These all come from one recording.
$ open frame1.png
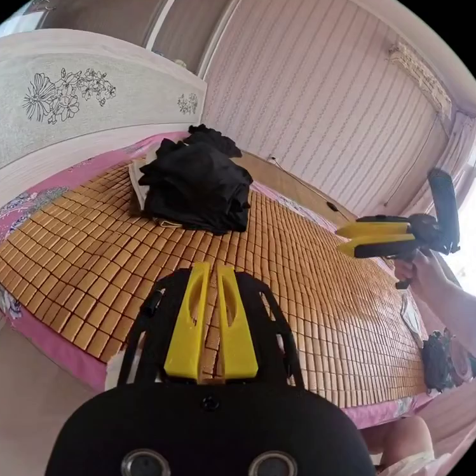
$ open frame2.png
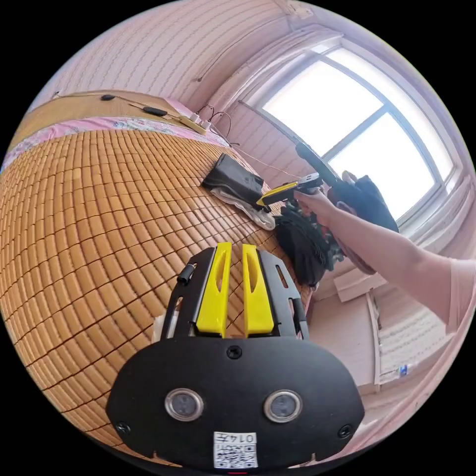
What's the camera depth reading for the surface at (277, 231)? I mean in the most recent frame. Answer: About 20.3 inches.
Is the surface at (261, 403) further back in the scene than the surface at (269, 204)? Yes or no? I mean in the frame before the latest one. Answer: No.
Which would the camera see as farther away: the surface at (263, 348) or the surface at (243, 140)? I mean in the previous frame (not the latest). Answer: The surface at (243, 140).
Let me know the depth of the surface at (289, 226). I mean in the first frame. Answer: About 30.4 inches.
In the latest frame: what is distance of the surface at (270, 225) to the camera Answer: About 19.4 inches.
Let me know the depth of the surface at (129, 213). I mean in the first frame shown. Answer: About 16.3 inches.
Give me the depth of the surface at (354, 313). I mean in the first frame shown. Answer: About 20.5 inches.
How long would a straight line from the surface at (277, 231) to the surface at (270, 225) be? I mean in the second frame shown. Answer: About 1.7 inches.
